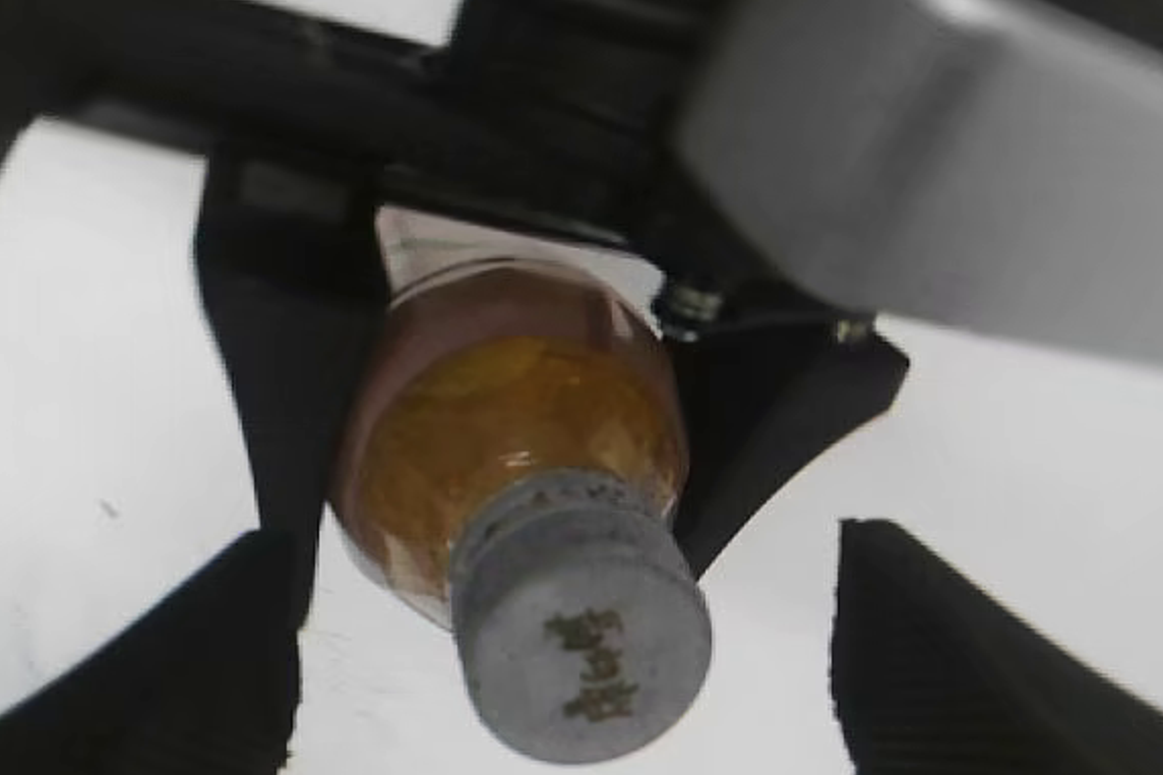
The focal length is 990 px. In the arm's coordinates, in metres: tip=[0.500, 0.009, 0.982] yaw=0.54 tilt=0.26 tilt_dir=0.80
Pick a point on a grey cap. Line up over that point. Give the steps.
Grey cap: at (582, 621)
Going straight down, the gripper lands at: (574, 605)
Offset right in the picture ≈ -0.002 m
Offset up in the picture ≈ 0.003 m
Picture right, in the arm's axes = (cos(yaw), sin(yaw)) = (cos(0.54), sin(0.54)) = (0.858, 0.514)
Picture up, in the arm's axes = (-sin(yaw), cos(yaw)) = (-0.514, 0.858)
Move = offset right · picture right + offset up · picture up = -0.002 · (0.858, 0.514) + 0.003 · (-0.514, 0.858) = (-0.003, 0.002) m
New position = tip + move = (0.500, 0.009) + (-0.003, 0.002) = (0.497, 0.011) m
Length of the move = √((-0.003)² + 0.002²) = 0.004 m
Lined up before moving (within 0.02 m)? 0.004 < 0.02, so yes
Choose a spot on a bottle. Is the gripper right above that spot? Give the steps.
Bottle: at (513, 468)
Going straight down, the gripper lands at: (574, 605)
Offset right in the picture ≈ -0.003 m
Offset up in the picture ≈ 0.010 m
Picture right, in the arm's axes = (cos(yaw), sin(yaw)) = (cos(0.54), sin(0.54)) = (0.858, 0.514)
Picture up, in the arm's axes = (-sin(yaw), cos(yaw)) = (-0.514, 0.858)
Move = offset right · picture right + offset up · picture up = -0.003 · (0.858, 0.514) + 0.010 · (-0.514, 0.858) = (-0.008, 0.007) m
New position = tip + move = (0.500, 0.009) + (-0.008, 0.007) = (0.492, 0.016) m
Length of the move = √((-0.008)² + 0.007²) = 0.011 m
Lined up (within 0.02 m)? 0.011 < 0.02, so yes
